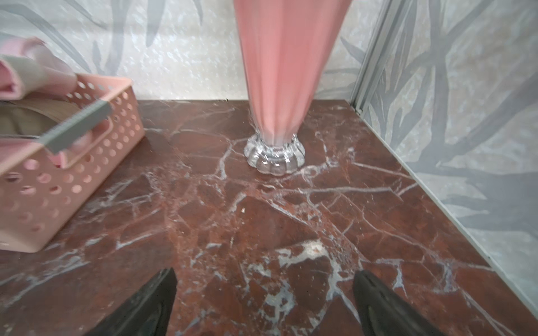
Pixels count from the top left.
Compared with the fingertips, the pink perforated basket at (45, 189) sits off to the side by 20.0 cm left.
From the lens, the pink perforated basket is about 17.2 cm away.
